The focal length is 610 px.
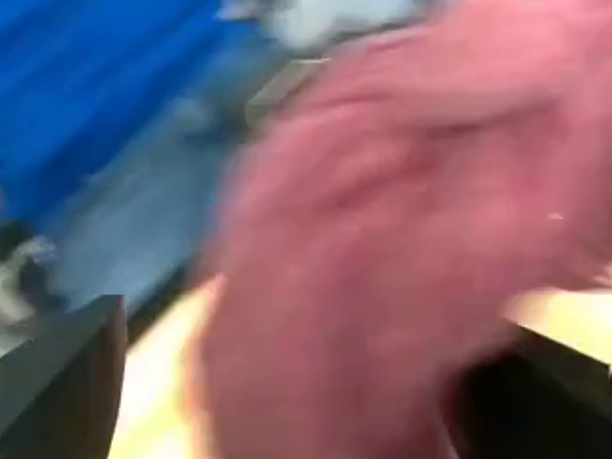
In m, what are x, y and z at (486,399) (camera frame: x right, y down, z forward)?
(0.024, 0.023, 0.088)

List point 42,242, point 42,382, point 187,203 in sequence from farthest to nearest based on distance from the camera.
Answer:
point 42,242 > point 187,203 > point 42,382

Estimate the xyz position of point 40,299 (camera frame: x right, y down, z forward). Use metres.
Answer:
(-0.347, 0.092, 0.764)

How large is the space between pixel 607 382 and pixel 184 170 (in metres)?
0.564

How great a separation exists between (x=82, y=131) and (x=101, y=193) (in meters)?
0.068

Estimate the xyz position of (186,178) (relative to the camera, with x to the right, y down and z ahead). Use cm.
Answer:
(-12.2, -5.2, 60.9)

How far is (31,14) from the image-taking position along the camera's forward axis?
589mm

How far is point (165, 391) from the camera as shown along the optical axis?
27.3 centimetres

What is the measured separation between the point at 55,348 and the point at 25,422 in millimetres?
18

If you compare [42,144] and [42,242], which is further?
[42,242]

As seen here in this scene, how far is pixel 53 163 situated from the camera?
0.620 meters

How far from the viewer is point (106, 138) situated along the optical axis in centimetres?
62.4

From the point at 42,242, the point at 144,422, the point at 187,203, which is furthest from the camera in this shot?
the point at 42,242

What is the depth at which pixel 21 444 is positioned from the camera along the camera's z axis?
0.060 m

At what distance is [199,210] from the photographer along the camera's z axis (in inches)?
23.38

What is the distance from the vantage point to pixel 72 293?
0.631 m

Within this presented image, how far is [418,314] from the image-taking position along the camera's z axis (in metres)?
0.079

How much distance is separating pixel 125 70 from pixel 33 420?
1.985ft

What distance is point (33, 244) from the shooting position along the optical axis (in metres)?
0.751

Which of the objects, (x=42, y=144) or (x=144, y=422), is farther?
(x=42, y=144)

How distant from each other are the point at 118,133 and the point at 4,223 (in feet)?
0.844

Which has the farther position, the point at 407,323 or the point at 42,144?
the point at 42,144

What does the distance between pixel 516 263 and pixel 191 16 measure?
2.133ft
